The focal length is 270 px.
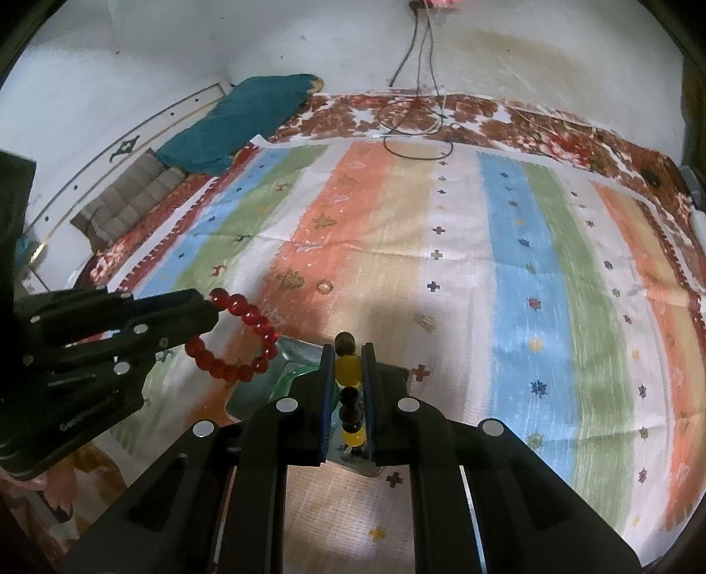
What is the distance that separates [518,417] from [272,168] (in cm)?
69.6

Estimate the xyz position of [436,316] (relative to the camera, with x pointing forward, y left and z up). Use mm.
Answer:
(305, -98, -32)

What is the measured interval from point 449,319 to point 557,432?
0.605 ft

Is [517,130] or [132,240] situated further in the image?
[517,130]

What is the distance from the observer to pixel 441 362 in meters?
0.269

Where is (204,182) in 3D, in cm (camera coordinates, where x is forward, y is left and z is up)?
(64.2, 41.6, 30.0)

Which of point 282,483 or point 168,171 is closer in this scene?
point 282,483

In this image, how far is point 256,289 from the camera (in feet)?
1.182

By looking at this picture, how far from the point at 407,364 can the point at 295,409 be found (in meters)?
0.220

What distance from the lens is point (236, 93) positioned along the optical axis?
0.781 m

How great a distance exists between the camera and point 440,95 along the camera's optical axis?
72.5cm

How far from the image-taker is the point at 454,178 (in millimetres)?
485

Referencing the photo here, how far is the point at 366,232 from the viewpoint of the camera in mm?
415

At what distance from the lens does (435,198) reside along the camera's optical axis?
448mm

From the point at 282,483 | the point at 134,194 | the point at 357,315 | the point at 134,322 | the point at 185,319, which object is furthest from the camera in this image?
the point at 134,194

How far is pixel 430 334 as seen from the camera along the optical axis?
292 millimetres

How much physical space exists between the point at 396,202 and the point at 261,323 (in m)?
0.357

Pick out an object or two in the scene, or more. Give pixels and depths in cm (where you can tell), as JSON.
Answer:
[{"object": "glassy tray", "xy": [296, 353], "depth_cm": 25.6}, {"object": "yellow-and-black bead bracelet", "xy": [349, 371]}]
